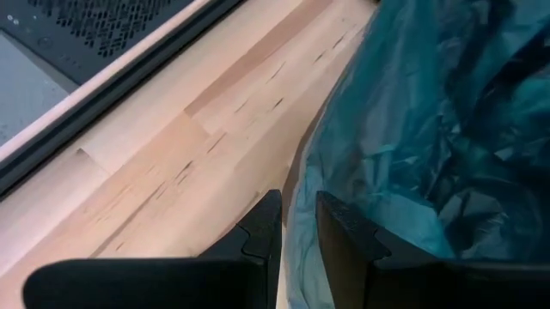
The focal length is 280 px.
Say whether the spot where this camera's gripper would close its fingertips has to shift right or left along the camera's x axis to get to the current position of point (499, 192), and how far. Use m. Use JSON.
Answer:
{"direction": "right", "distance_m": 0.154}

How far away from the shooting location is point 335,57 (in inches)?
15.34

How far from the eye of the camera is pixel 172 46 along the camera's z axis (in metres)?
0.321

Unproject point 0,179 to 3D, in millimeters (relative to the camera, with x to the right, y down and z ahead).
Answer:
(-257, 21, 256)

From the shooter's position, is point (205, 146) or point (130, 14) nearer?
point (205, 146)

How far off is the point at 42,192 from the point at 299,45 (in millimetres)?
341

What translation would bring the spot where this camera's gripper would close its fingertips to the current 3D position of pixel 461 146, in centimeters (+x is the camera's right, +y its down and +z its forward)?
(13.6, -2.8, 10.9)

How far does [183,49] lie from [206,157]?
139mm

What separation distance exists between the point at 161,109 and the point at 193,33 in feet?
0.335

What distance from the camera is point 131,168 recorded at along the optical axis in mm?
297

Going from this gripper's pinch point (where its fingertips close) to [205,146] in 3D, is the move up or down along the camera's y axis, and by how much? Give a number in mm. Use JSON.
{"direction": "up", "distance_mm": 32}

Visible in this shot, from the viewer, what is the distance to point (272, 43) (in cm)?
37.2

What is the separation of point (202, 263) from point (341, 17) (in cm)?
44.6

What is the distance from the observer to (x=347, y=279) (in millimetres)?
74

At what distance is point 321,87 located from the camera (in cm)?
37.4

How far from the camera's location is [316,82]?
14.70 inches

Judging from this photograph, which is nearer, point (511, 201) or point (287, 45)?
point (511, 201)

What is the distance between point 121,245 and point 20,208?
0.100 meters

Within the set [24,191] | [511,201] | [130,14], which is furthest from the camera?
[130,14]

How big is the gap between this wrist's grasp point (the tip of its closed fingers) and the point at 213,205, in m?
0.217

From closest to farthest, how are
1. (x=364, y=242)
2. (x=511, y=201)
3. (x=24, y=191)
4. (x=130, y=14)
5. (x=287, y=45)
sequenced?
1. (x=364, y=242)
2. (x=511, y=201)
3. (x=24, y=191)
4. (x=287, y=45)
5. (x=130, y=14)

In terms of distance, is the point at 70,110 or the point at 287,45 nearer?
the point at 70,110

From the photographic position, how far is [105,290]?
0.035 m

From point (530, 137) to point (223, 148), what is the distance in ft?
0.900

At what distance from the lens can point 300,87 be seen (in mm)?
366

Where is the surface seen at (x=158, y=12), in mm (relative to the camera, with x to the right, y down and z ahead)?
(-241, -295, 561)

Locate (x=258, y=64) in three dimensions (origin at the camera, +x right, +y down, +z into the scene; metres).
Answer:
(-0.025, -0.120, 0.360)
